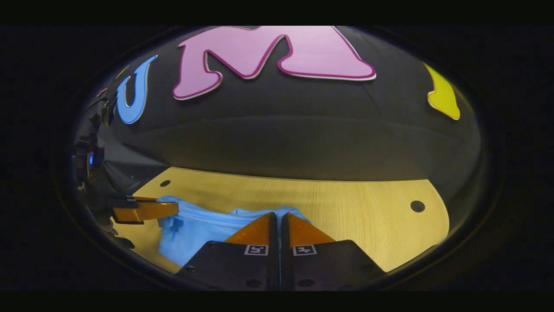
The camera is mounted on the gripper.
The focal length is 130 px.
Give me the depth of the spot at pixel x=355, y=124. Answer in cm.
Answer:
18 centimeters
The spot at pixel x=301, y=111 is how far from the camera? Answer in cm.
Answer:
19 centimeters
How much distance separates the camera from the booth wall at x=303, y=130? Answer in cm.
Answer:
22 centimeters
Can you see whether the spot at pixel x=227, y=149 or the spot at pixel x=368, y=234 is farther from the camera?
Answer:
the spot at pixel x=227, y=149
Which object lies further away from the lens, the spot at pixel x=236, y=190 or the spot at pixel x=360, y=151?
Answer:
the spot at pixel x=236, y=190
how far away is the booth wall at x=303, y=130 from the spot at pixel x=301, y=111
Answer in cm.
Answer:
4 centimeters
